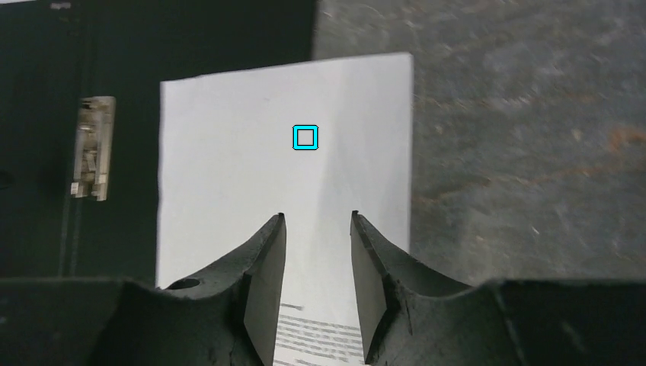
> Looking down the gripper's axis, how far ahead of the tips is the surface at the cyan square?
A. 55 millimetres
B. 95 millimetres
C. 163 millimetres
B. 95 millimetres
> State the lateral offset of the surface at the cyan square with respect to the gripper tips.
10 millimetres left
